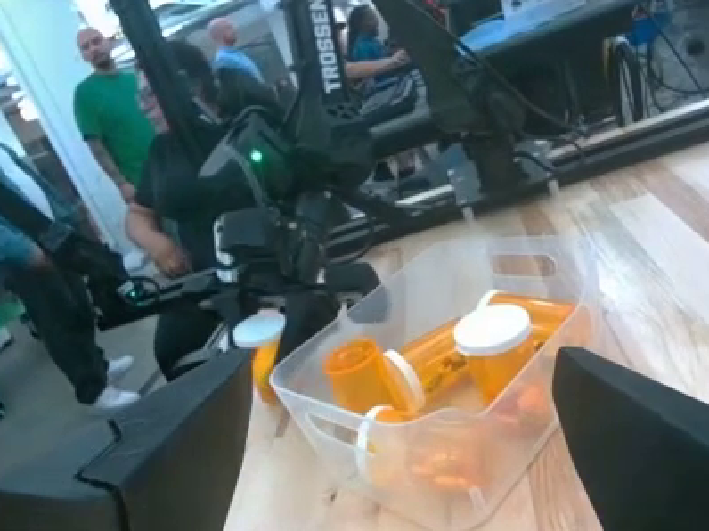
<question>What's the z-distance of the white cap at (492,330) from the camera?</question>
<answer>Approx. 35.5 cm</answer>
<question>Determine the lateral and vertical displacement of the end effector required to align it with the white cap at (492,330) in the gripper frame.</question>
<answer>7.5 cm right, 10.2 cm down</answer>
